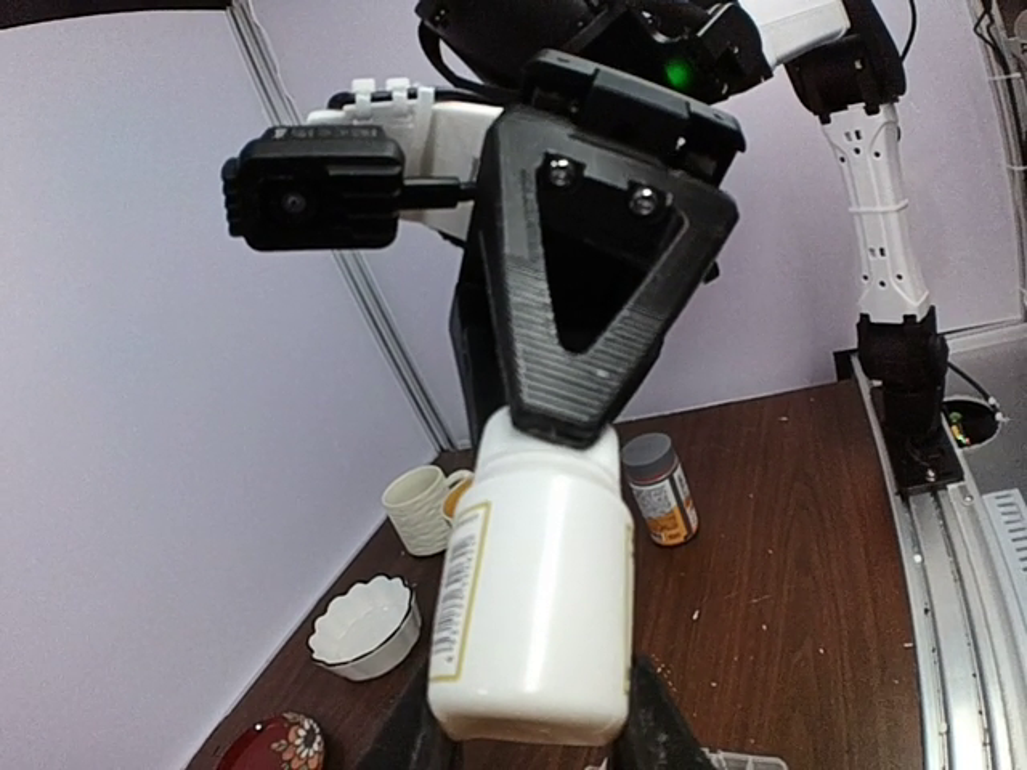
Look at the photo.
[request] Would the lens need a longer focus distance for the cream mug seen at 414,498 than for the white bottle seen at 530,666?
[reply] yes
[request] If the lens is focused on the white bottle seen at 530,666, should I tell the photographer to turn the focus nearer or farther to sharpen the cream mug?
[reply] farther
